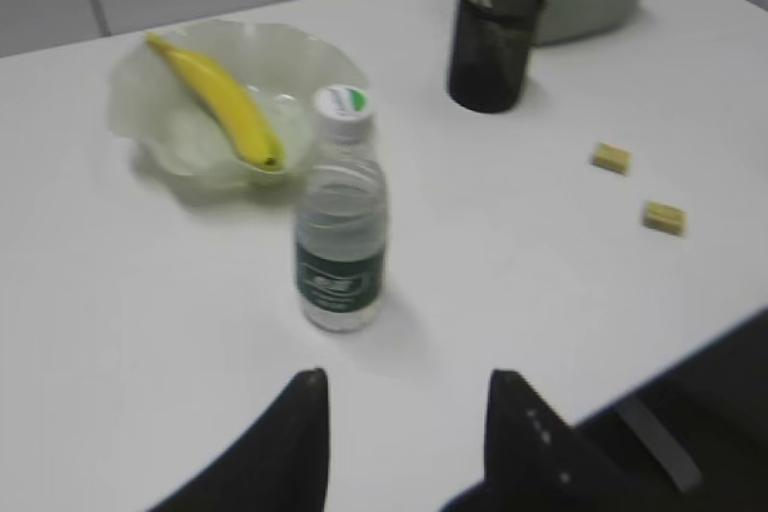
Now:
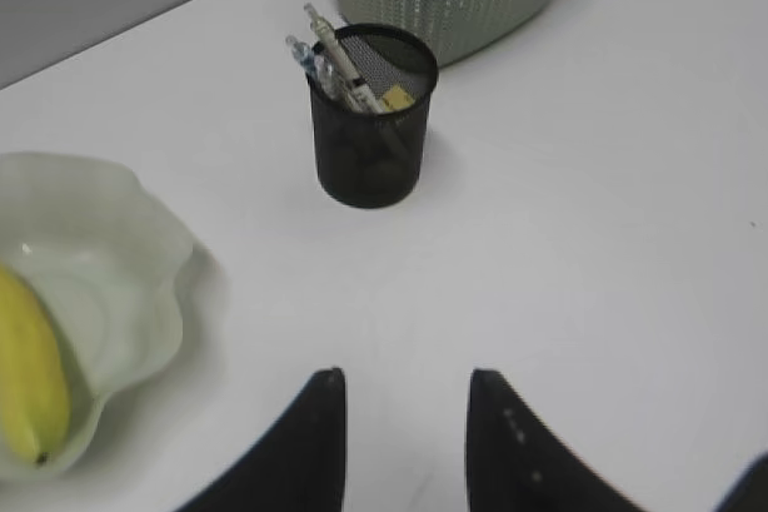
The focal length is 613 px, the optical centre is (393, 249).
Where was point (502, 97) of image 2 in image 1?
[586, 68]
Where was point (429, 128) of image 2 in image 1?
[530, 75]
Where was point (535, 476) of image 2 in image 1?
on the gripper
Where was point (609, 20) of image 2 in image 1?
[674, 40]
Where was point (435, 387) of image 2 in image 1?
[516, 208]
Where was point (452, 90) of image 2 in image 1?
[549, 60]
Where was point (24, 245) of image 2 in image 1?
[250, 86]
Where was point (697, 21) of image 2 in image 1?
[743, 50]
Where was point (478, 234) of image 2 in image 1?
[559, 137]
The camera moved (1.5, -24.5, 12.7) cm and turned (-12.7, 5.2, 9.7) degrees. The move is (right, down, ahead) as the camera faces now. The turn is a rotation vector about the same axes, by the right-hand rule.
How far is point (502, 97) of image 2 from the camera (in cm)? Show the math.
Match in image 1: (586, 68)
Lens distortion: small
With the camera's turn undone = (586, 68) rotated by (12.7, -5.2, -9.7) degrees = (495, -115)
Disparity in y = -115 - 97 = -212 px
Pixels from centre = -115 - 249 = -364 px
Depth = (focal length · move down - pixels from centre · move ahead) / disparity = (613 · (-24.5) - (-364) · 12.7) / (-212) = (-15018.5 - (-4622.8)) / (-212) = -10395.7 / (-212) = 49.0 cm
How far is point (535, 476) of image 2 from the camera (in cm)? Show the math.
Match in image 1: it moves with the camera, so can't triangulate
Estimated depth ≈ 8.1 cm
